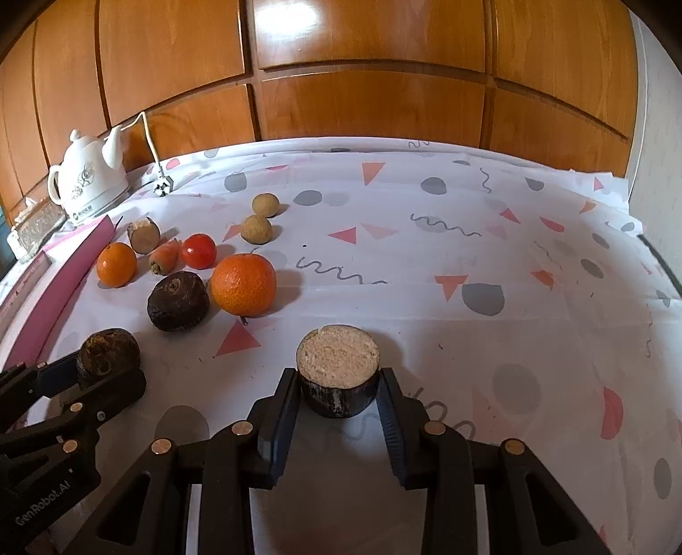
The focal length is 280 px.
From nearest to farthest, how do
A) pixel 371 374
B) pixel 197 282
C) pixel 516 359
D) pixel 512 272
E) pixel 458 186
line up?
1. pixel 371 374
2. pixel 516 359
3. pixel 197 282
4. pixel 512 272
5. pixel 458 186

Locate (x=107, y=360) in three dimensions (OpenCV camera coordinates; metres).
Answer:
(-0.124, 0.041, 0.101)

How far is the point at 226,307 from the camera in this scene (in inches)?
5.77

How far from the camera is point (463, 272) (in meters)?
0.186

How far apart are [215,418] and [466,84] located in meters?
0.511

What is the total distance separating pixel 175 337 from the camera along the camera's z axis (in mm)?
145

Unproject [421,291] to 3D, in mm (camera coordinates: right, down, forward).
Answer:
(52, 8, 173)

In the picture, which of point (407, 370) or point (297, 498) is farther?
point (407, 370)

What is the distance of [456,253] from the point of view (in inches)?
8.12

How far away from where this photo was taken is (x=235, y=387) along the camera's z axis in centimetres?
12.1

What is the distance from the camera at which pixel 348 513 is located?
7.5 centimetres

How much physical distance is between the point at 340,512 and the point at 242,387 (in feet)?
0.247

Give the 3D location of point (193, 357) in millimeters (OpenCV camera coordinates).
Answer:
(-83, 44, 134)

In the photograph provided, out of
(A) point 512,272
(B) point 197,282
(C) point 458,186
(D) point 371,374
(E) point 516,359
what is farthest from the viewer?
(C) point 458,186

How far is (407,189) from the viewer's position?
0.959ft

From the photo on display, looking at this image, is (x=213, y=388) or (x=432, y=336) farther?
(x=432, y=336)

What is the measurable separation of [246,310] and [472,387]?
0.127 metres

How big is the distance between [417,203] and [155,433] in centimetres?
28.9

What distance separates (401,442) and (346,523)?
0.045m

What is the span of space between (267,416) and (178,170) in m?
0.503

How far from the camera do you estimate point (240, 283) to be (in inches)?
5.61

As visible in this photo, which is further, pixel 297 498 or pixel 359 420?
pixel 359 420

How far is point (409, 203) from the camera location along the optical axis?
0.272 meters
